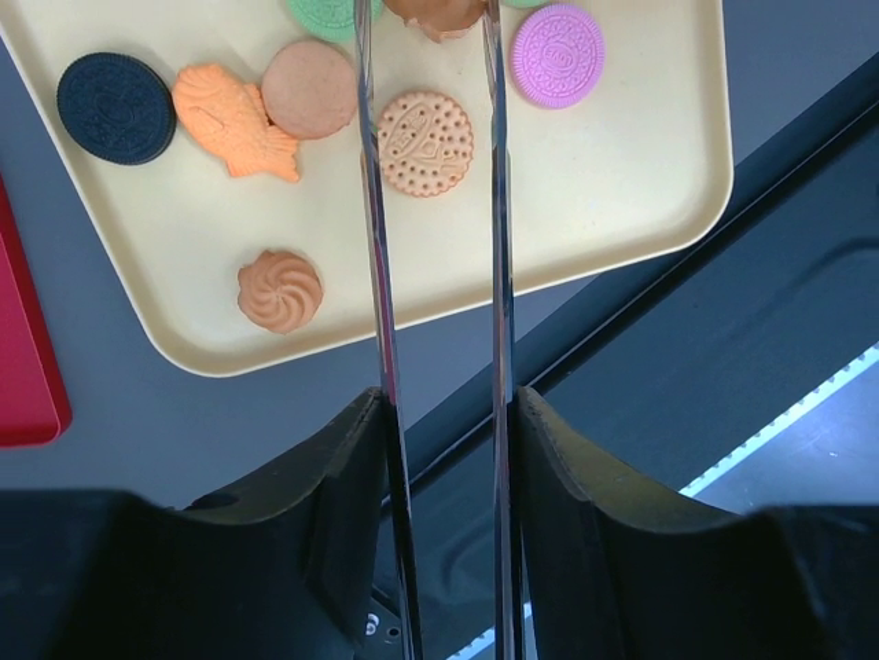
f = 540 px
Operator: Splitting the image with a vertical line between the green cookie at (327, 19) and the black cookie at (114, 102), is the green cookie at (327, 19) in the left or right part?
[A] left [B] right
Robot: B
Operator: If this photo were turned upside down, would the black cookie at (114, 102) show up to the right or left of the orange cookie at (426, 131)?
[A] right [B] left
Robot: A
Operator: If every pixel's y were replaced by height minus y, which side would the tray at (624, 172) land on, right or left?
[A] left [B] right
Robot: B
